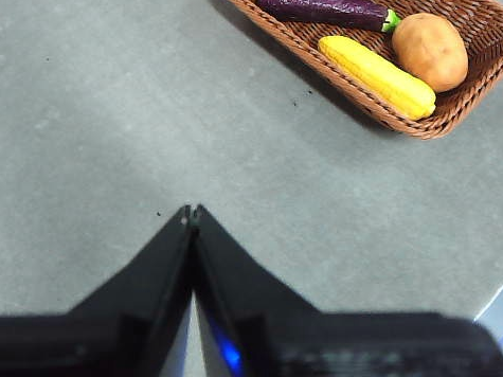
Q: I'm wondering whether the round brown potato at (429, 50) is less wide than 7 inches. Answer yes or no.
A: Yes.
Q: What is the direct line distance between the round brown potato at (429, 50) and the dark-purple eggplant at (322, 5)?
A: 5.0 inches.
